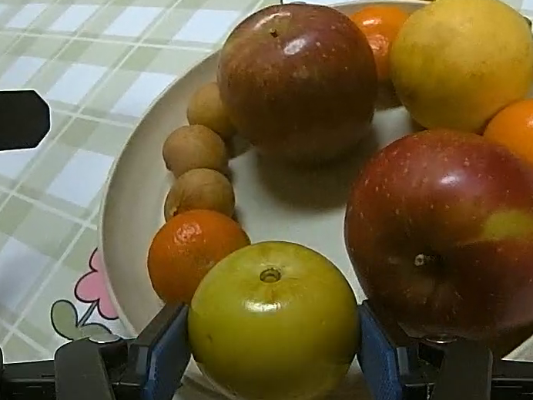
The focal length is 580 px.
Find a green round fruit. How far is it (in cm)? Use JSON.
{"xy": [272, 314], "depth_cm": 12.6}
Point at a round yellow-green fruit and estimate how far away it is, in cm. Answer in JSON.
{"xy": [464, 54], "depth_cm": 19.5}
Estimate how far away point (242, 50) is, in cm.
21.6
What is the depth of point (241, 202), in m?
0.241
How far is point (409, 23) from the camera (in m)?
0.213
